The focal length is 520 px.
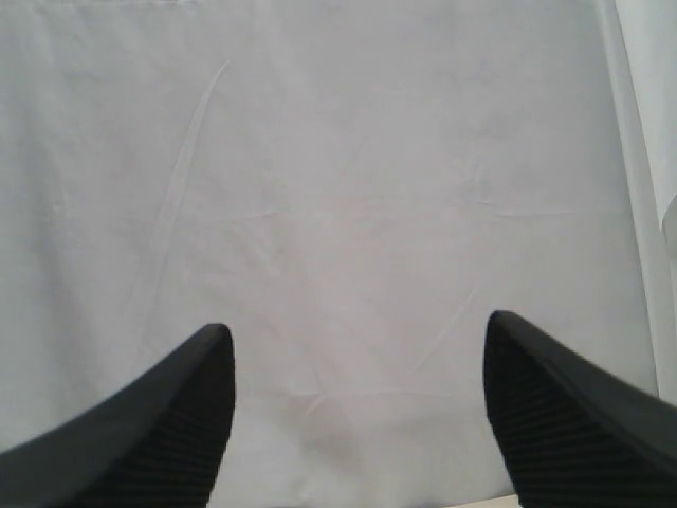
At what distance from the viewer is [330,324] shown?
73.7 centimetres

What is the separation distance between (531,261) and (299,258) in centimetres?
31.8

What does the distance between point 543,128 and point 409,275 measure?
0.265 metres

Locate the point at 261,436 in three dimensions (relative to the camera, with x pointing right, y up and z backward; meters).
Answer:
(-0.108, -0.290, -0.747)

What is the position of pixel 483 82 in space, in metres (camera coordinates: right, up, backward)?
(0.198, 0.203, -0.706)

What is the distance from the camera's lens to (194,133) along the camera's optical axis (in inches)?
30.39

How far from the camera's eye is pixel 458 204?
0.715 m

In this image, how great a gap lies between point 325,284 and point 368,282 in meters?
0.062

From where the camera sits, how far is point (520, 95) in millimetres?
706

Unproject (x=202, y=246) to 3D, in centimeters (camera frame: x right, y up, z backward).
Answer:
(-19.8, -1.9, -76.7)

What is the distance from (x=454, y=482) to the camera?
28.13 inches

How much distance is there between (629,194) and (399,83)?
336mm

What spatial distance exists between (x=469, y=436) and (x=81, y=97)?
735 millimetres

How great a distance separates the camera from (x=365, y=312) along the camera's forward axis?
2.399 ft

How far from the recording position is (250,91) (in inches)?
29.91

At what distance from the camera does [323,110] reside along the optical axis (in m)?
0.747

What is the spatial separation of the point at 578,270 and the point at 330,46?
45.6 cm

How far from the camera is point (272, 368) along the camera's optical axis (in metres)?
0.750
